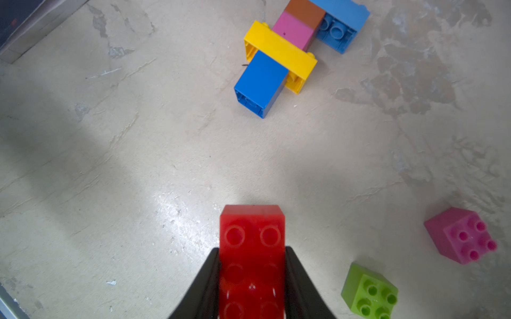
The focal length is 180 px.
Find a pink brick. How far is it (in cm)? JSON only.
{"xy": [290, 28], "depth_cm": 15.4}
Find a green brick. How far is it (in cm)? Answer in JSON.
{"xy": [370, 294], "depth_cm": 15.2}
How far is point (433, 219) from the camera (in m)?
0.17
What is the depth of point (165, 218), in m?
0.18
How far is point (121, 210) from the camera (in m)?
0.18
